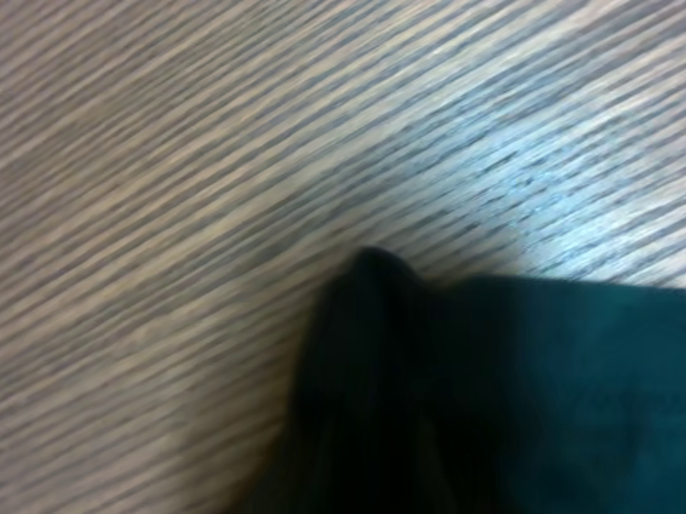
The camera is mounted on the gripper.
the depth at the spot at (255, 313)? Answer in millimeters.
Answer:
Roughly 111 millimeters
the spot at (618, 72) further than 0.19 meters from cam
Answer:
No
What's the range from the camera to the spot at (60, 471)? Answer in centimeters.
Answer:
Roughly 12.1 centimeters
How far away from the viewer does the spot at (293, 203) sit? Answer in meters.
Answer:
Roughly 0.109 meters
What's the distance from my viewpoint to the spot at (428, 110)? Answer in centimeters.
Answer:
Roughly 10.3 centimeters
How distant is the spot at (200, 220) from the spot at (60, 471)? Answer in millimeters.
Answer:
Roughly 73 millimeters
